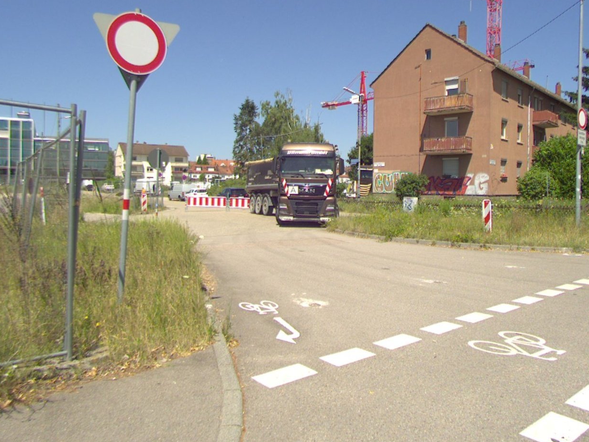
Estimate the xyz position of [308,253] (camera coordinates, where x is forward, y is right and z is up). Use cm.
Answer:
(1187, 36, -76)

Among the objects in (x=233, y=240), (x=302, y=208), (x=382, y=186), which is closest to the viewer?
(x=233, y=240)

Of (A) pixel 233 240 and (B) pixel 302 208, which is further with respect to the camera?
(B) pixel 302 208

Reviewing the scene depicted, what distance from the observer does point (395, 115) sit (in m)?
36.0

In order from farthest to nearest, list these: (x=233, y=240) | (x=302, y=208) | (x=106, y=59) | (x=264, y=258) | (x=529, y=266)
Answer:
(x=302, y=208) > (x=233, y=240) > (x=264, y=258) > (x=529, y=266) > (x=106, y=59)

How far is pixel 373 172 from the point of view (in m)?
37.6

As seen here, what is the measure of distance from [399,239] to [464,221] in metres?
2.69

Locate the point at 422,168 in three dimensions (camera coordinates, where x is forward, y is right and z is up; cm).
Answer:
(3470, 938, 374)

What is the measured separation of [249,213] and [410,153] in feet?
46.7

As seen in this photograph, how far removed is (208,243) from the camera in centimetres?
1385

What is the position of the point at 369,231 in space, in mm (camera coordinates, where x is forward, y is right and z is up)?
(15272, 2410, -302)

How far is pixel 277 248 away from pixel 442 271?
502 cm

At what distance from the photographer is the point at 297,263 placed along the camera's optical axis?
32.9 ft

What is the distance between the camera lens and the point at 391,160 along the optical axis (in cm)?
3640

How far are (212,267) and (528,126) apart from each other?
34888mm

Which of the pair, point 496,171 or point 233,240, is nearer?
point 233,240

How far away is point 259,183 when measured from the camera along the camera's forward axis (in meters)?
26.5

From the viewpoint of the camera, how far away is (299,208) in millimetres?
19085

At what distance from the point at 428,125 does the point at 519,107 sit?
7456 mm

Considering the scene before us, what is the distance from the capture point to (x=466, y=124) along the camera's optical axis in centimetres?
3224

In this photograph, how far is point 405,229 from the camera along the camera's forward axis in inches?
567

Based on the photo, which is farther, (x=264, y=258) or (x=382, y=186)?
(x=382, y=186)

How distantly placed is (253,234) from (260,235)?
1.66 ft
